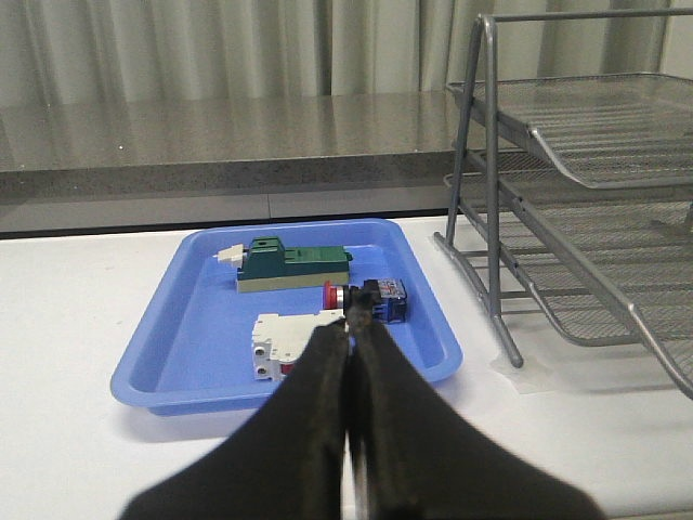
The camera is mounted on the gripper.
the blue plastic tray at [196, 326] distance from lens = 0.51 meters
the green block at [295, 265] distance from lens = 0.56 meters
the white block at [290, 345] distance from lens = 0.41 meters
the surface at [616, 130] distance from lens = 0.54 meters
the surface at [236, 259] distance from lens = 0.55 meters
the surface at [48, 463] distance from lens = 0.36 meters
